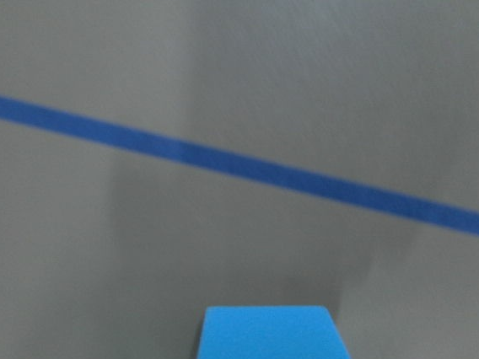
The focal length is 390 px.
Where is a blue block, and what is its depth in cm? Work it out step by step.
Pixel: (254, 348)
Edge pixels: (199, 348), (345, 348)
Size in pixels = 345 − 199 = 146 px
Actual size ≈ 4.7 cm
Depth = focal length × actual size ÷ size in pixels = 390 × 4.7 ÷ 146 = 12.6 cm
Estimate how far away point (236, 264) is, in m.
0.187
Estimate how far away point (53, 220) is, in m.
0.188
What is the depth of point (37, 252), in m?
0.190
